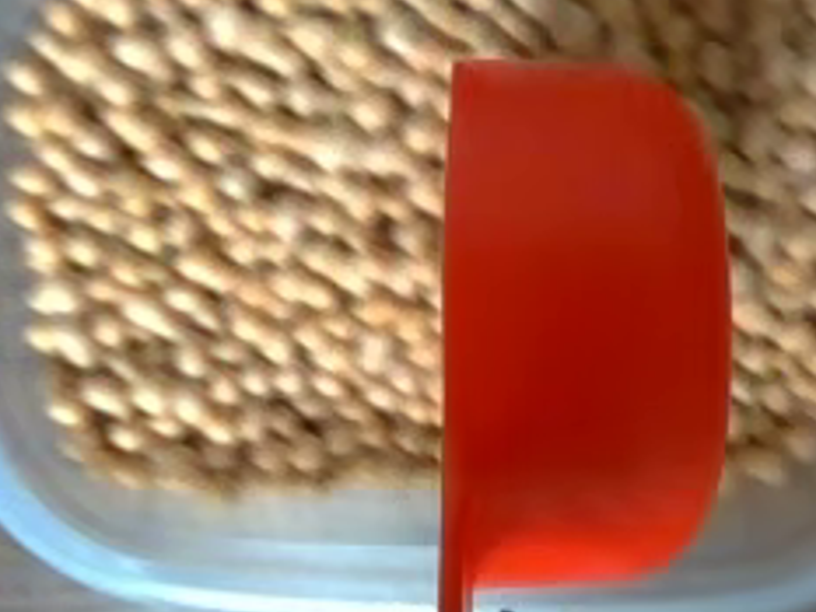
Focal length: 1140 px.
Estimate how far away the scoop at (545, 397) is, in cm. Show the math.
Physical size ~ 2.6 cm
Endpoints: (445, 396), (725, 399)
Apparent size = sqrt((725 - 445)**2 + (399 - 396)**2) = 280 px
Depth = focal length * physical size / apparent size = 1140 * 2.6 / 280 = 10.6 cm
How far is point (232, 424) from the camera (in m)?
0.19
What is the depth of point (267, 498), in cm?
19.3
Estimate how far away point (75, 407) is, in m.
0.19
